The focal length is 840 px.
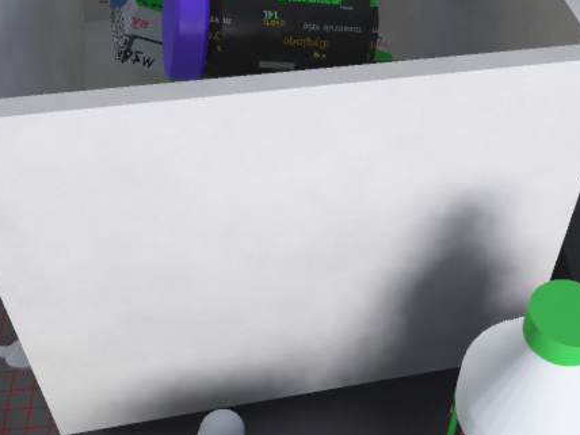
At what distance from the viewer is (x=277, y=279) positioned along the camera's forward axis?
39.2cm

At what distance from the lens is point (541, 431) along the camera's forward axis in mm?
313

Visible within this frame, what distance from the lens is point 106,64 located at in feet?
2.183

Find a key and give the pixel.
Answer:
(0, 353)

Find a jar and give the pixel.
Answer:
[264,16]

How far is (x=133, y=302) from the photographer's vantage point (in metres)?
0.387

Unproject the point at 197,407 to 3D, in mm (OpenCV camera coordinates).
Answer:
(-49, 102, 464)

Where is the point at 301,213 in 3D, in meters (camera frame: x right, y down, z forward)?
(0.005, -0.002, 0.360)

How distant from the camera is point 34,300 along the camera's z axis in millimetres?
375

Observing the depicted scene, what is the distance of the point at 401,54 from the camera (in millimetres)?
639

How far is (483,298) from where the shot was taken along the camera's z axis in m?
0.433

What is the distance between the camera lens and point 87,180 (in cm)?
32.7
